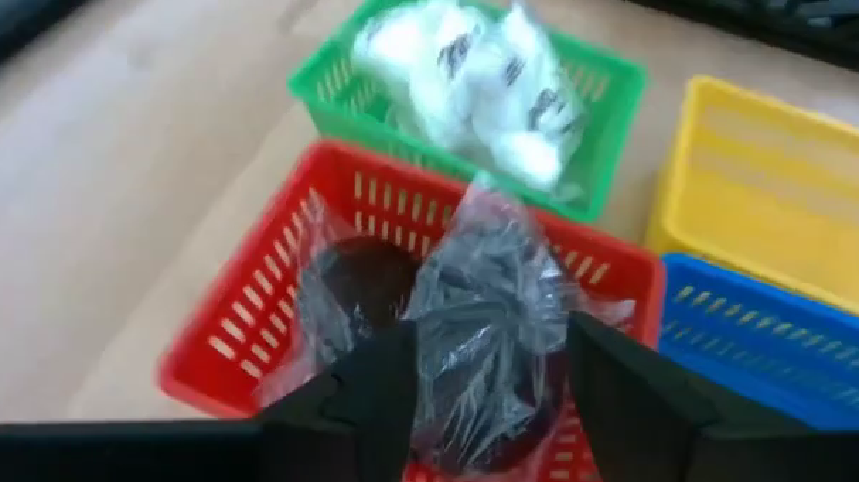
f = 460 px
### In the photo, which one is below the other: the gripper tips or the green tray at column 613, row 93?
the gripper tips

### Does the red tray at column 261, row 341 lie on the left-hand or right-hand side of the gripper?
left

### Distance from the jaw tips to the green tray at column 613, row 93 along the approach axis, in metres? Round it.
about 0.16m

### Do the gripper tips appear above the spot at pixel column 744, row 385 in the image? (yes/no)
yes

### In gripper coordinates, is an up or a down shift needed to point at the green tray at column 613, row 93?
up

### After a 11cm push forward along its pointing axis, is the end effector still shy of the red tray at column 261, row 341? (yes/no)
no

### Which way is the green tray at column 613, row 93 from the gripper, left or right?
right

